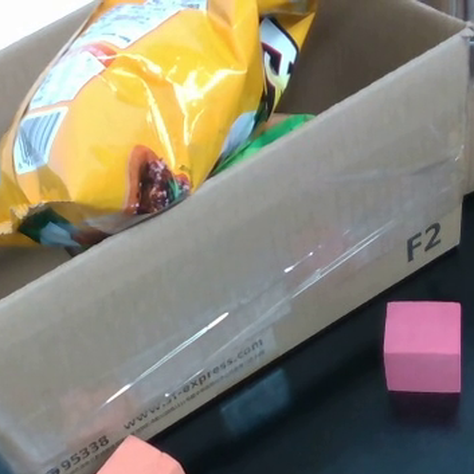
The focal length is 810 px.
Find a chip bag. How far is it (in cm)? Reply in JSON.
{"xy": [164, 86], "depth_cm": 34.8}
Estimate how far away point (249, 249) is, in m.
0.416
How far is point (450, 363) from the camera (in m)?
0.437
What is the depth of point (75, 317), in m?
0.381
